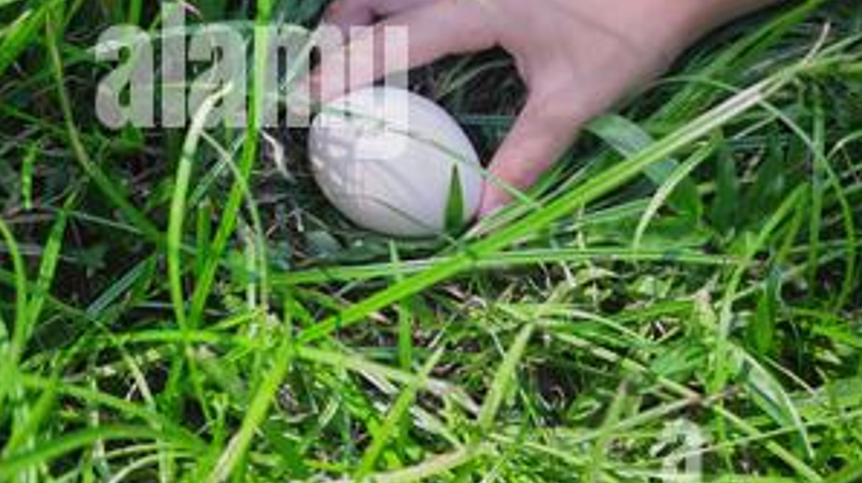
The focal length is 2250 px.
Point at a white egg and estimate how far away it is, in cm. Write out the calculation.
Position in the image: (394, 163)
Opposite edges: (310, 122), (475, 203)
Apparent span = √((475 - 310)² + (203 - 122)²) = 184 px
True span ≈ 5.8 cm
Depth = focal length × true span / apparent span = 2250 × 5.8 / 184 = 70.9 cm
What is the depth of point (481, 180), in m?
0.725
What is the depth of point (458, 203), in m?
0.703
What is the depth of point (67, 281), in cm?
71.4
